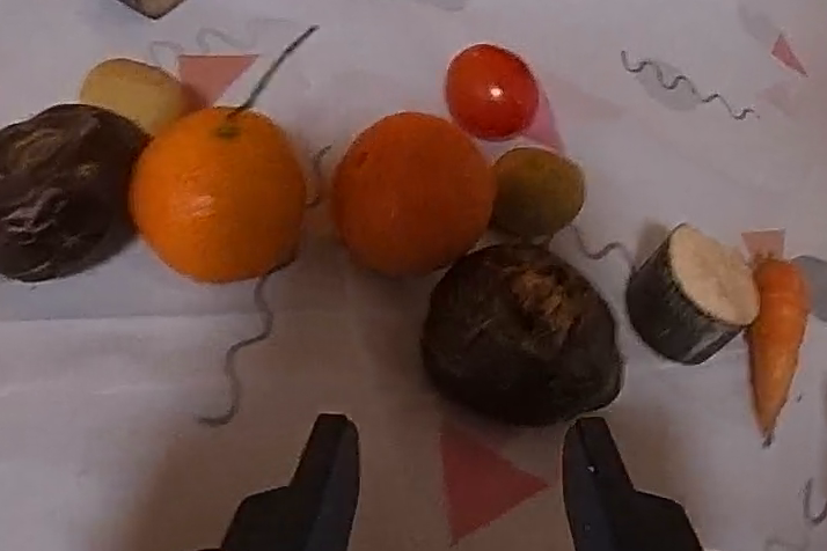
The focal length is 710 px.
Q1. Direction check: does moving the carrot to the red tomato located at (491, 89) mean going left or right in the image?
A1. left

Q2. To get the carrot over to the small green-brown fruit located at (538, 190), would it have to go right or left in the image?
A2. left

Q3. Is the red tomato located at (491, 89) narrow enough to grasp if the fingers open to 4 centimeters? True or false?
A3. true

Q4. In this photo, would you say the carrot is down or up from the small green-brown fruit located at (538, 190)?
A4. down

Q5. To bring the red tomato located at (491, 89) over to the carrot, does the robot need to move it down or up in the image?
A5. down

